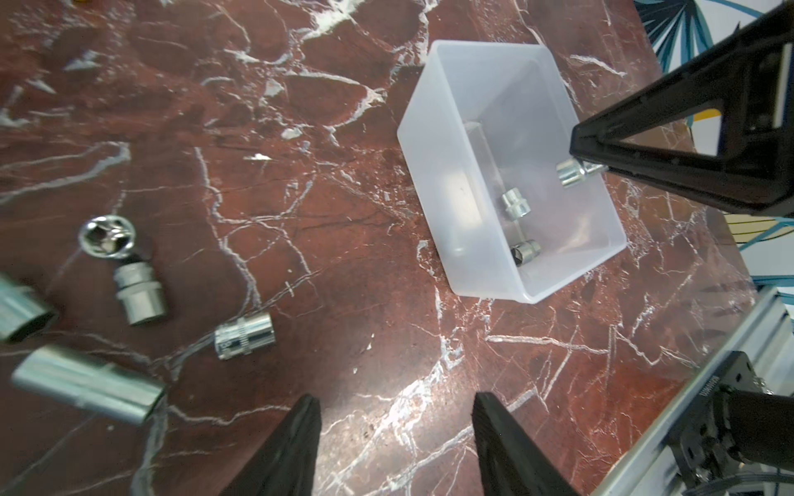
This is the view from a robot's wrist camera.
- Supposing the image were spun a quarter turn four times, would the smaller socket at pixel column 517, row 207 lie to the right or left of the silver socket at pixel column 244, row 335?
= right
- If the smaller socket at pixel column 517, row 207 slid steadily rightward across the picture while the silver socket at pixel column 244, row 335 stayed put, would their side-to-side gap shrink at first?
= no
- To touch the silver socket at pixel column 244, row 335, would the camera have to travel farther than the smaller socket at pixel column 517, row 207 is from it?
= no
